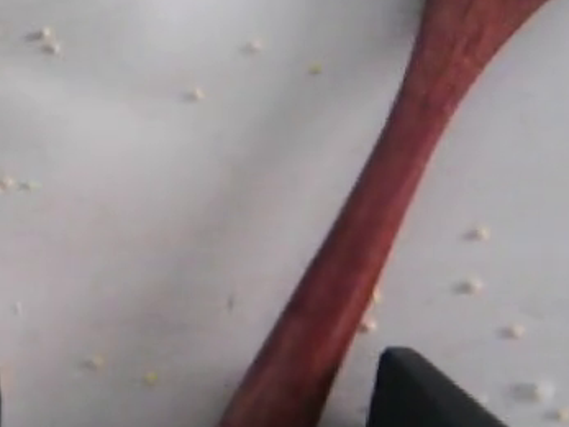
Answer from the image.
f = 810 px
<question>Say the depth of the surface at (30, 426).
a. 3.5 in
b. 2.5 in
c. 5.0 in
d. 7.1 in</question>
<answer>c.</answer>
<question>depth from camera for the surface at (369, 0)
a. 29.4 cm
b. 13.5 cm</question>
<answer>b.</answer>
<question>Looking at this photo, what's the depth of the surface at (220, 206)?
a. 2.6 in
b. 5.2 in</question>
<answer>b.</answer>
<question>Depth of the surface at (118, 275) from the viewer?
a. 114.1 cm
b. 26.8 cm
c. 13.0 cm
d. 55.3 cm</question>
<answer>c.</answer>
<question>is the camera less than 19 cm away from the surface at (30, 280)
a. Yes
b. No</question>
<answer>a.</answer>
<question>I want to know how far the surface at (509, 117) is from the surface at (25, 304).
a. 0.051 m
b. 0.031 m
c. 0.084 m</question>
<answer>c.</answer>
